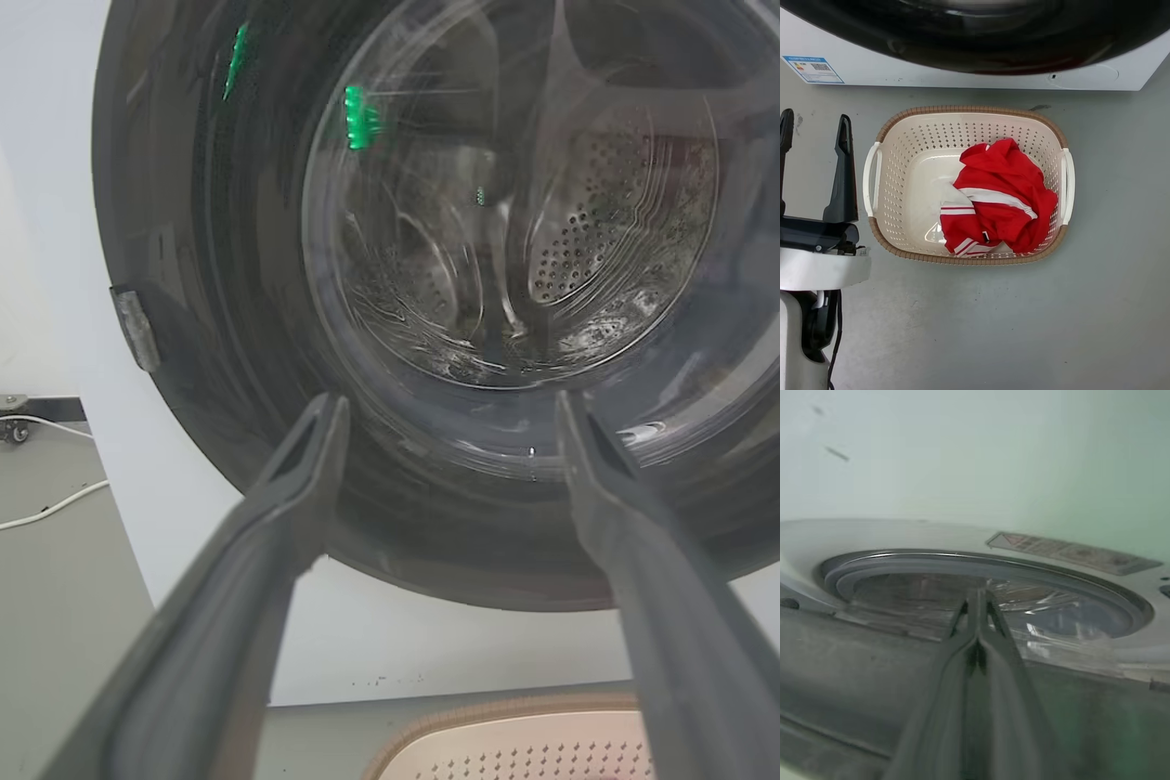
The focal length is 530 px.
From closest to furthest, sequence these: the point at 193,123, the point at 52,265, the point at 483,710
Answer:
1. the point at 193,123
2. the point at 52,265
3. the point at 483,710

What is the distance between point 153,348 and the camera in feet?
0.995

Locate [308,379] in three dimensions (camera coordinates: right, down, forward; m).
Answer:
(-0.050, -0.007, 0.341)

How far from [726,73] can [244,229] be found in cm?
28.0

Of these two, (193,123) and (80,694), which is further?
(80,694)

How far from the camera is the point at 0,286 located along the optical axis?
3.153 feet

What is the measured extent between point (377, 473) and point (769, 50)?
1.104 feet

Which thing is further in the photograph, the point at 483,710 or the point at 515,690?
the point at 515,690

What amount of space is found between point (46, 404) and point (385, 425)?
3.125 feet

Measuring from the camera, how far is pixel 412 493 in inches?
14.67

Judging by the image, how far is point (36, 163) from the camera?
28.8 centimetres

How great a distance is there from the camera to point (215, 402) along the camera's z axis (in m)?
0.327

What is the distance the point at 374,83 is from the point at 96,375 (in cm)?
24.1

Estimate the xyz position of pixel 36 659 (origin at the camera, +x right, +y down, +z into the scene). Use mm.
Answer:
(-400, 306, 653)

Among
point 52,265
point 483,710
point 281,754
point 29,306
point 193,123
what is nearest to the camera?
point 193,123

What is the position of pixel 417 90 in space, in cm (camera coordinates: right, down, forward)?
(1.4, -16.6, 28.9)

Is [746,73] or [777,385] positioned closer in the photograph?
[746,73]

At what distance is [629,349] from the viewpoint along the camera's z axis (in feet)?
1.267

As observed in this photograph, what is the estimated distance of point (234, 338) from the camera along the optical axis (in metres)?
0.316

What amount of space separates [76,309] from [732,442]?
424 mm

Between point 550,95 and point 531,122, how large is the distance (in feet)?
0.061

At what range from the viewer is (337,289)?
13.20 inches

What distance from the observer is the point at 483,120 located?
0.302m
